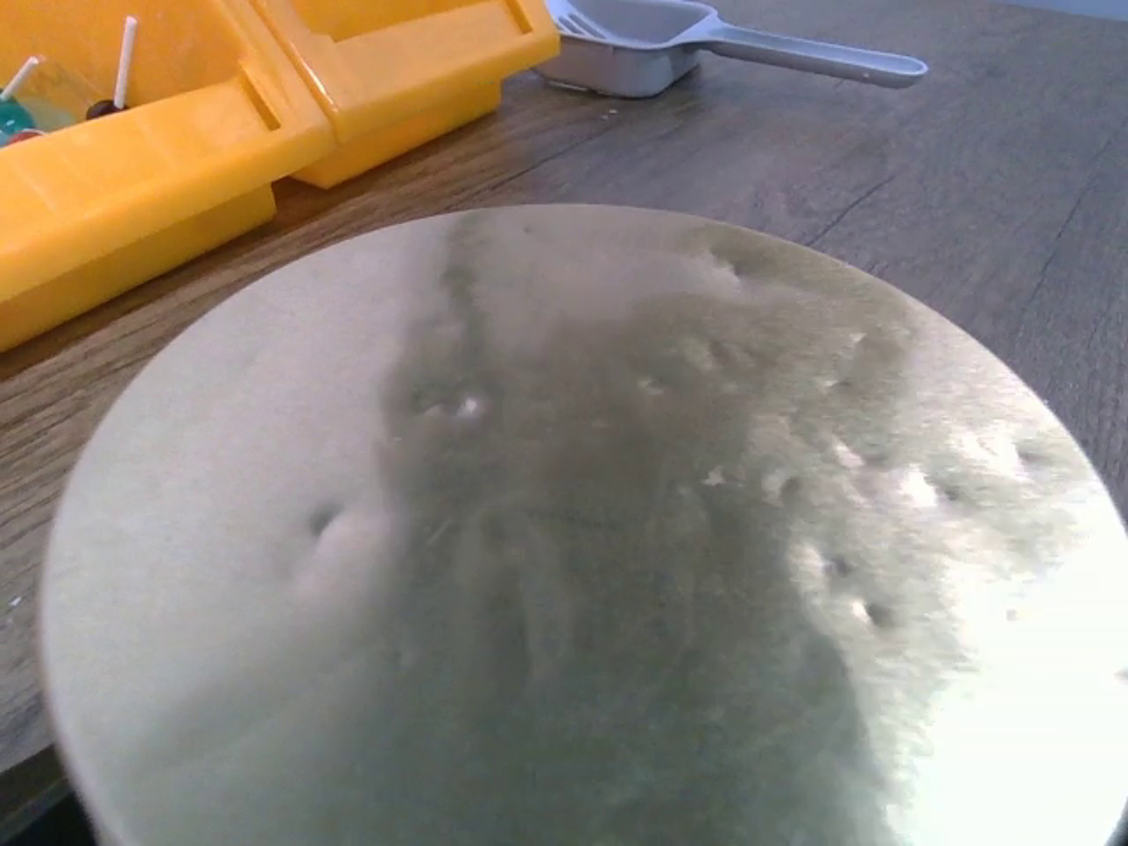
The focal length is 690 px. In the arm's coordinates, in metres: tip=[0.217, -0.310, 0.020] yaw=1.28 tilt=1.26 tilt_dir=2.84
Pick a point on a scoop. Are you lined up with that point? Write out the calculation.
Scoop: pixel (624, 48)
Where the gripper would land if lowered straight down: (571, 728)
Offset right in the image ≈ 0.021 m
Offset up in the image ≈ 0.274 m
Image right, in the arm's axes = (cos(yaw), sin(yaw)) = (cos(1.28), sin(1.28)) = (0.287, 0.958)
Image up, in the arm's axes = (-sin(yaw), cos(yaw)) = (-0.958, 0.287)
Move = offset right × image right + offset up × image up = 0.021 × (0.287, 0.958) + 0.274 × (-0.958, 0.287) = (-0.256, 0.099) m
Target = tip + move = (0.217, -0.310) + (-0.256, 0.099) = (-0.039, -0.211) m
Length of the move = √((-0.256)² + 0.099²) = 0.274 m
Lined up (within 0.02 m)? 0.274 ≥ 0.02, so no
